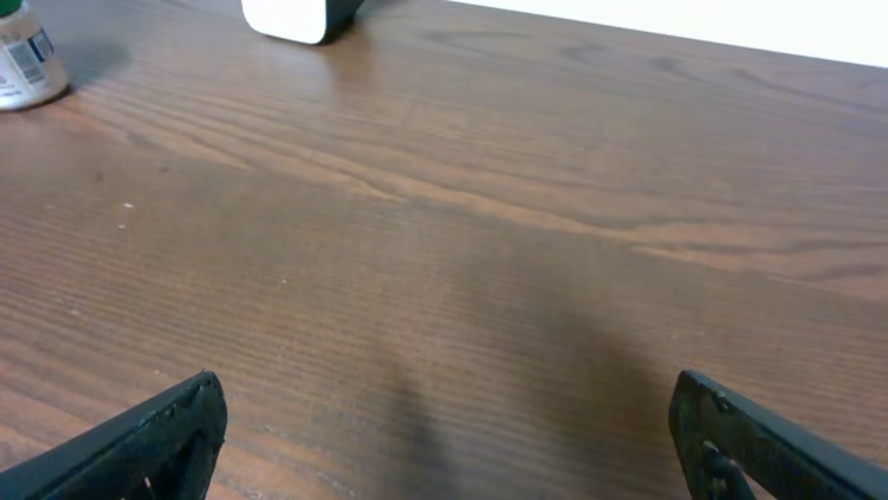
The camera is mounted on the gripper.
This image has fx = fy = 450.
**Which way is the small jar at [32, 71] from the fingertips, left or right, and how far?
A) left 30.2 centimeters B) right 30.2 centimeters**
A)

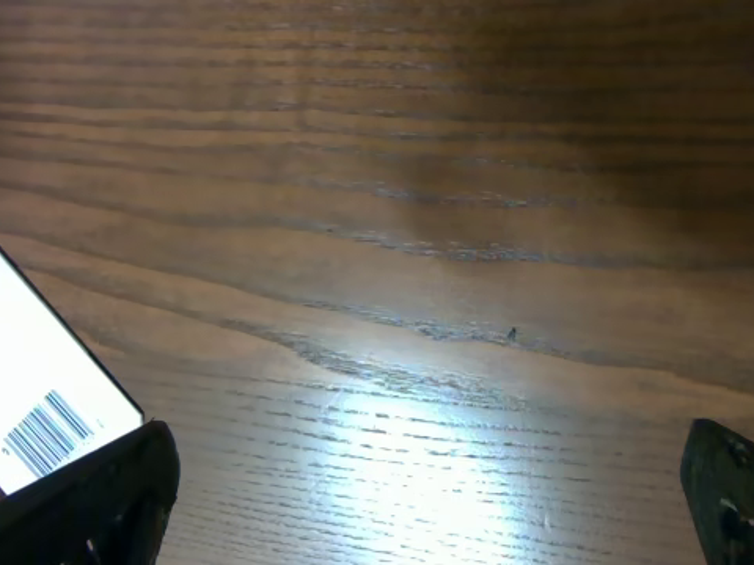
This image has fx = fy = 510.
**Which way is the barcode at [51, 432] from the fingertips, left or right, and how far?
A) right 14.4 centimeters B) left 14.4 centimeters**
B)

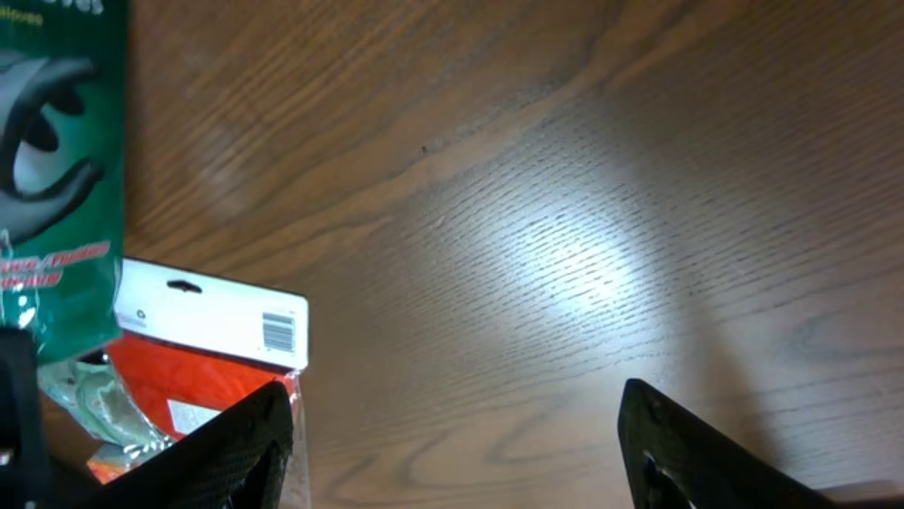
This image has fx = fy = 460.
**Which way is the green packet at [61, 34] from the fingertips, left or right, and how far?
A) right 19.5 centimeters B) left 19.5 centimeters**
B)

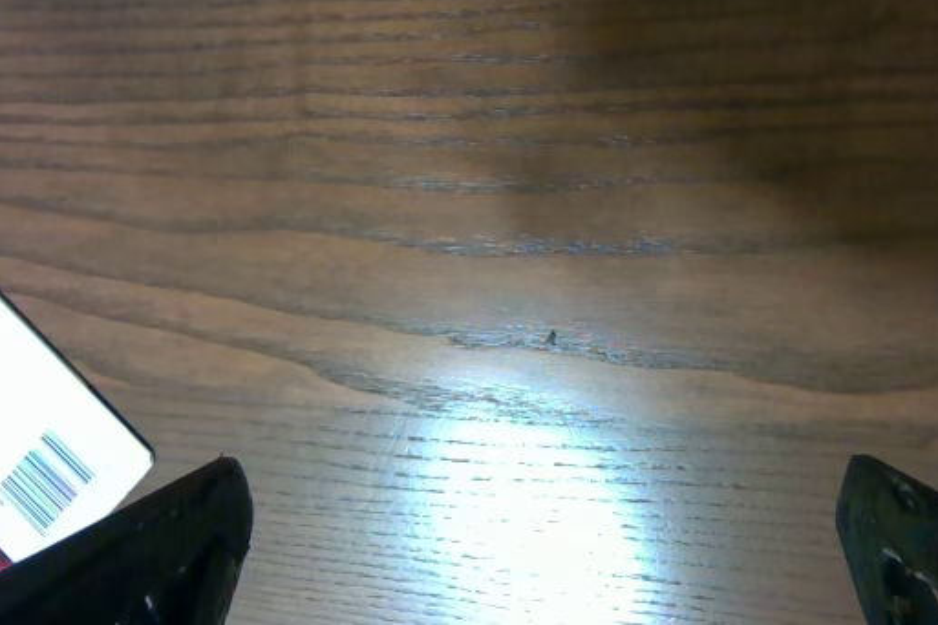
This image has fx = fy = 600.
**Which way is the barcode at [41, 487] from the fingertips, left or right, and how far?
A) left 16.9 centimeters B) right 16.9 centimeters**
A)

